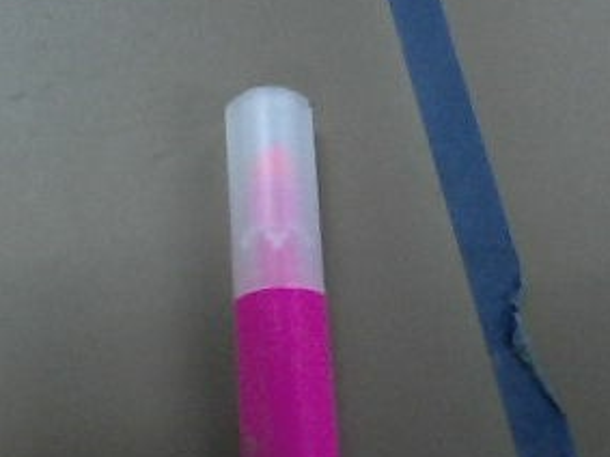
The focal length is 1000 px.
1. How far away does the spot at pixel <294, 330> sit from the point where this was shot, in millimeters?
About 161 millimeters.
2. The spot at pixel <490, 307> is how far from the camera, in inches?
About 7.0 inches.
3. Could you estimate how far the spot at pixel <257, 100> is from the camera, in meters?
About 0.171 meters.
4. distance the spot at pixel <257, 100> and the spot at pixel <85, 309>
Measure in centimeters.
About 4.7 centimeters.
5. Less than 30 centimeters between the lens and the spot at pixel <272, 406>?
Yes.
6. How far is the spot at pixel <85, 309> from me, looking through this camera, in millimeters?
About 172 millimeters.
